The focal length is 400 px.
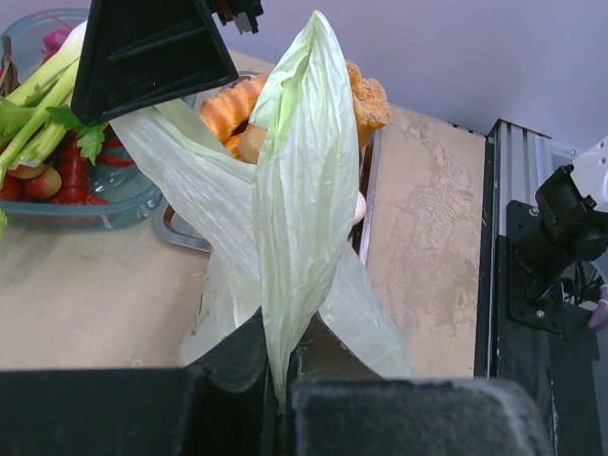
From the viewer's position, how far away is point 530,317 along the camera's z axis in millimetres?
468

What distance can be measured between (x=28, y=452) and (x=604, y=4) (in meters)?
0.73

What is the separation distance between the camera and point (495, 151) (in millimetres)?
662

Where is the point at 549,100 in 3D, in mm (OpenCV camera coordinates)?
(408, -211, 647)

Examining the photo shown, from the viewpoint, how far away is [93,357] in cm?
38.2

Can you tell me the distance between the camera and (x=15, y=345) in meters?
0.38

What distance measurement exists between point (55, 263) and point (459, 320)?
45.6cm

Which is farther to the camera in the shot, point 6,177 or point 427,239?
point 427,239

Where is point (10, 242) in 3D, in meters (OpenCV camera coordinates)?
(-0.316, 0.015, 0.434)

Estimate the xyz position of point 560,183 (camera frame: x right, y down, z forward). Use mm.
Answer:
(283, -49, 429)

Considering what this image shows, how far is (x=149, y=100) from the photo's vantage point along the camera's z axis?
18.5 cm

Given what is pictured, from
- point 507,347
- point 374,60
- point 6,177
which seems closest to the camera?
point 6,177

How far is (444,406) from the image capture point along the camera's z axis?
32 mm

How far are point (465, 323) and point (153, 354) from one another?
1.135 ft

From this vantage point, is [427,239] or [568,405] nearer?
[568,405]

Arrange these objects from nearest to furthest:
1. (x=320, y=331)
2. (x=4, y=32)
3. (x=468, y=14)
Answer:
(x=320, y=331) < (x=4, y=32) < (x=468, y=14)

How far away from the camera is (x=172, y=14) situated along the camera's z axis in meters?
0.17

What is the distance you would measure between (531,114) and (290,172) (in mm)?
732

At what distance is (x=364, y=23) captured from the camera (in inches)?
25.48

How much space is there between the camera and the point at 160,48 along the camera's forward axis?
17.3 centimetres

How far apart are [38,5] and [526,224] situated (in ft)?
2.54

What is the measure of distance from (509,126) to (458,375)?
47.7cm
